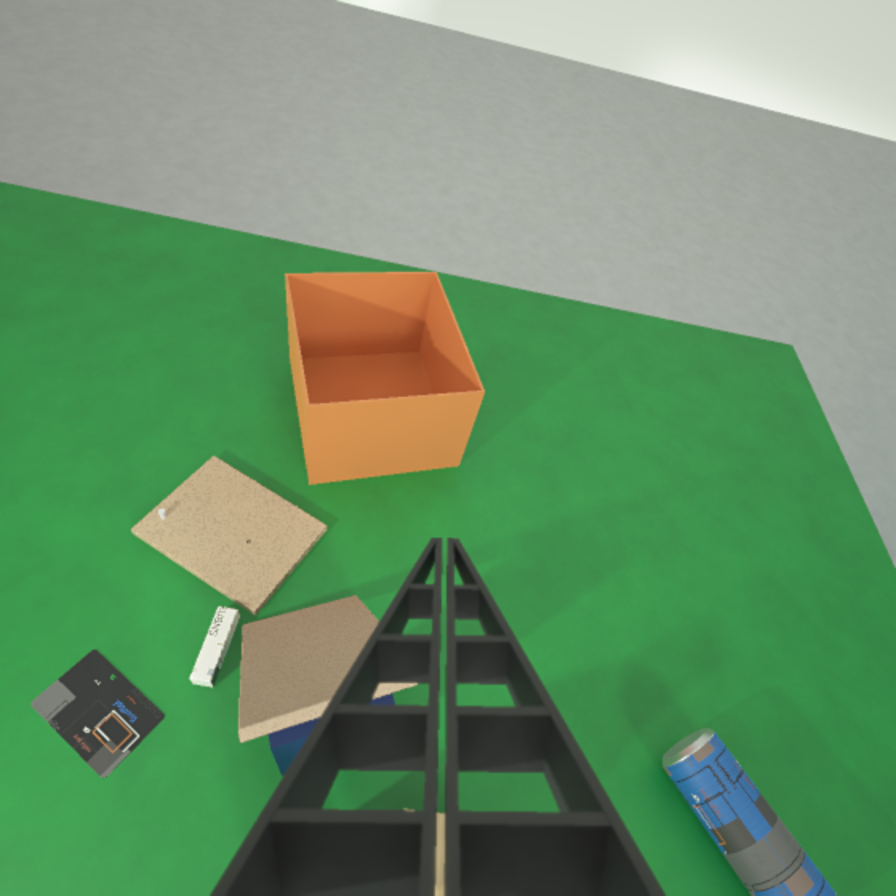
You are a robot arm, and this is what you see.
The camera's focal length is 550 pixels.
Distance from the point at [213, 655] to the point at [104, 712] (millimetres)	87
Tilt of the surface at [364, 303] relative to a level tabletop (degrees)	90
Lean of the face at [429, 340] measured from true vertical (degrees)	1
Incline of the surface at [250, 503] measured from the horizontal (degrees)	0
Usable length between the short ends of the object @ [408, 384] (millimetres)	183
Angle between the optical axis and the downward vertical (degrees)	38
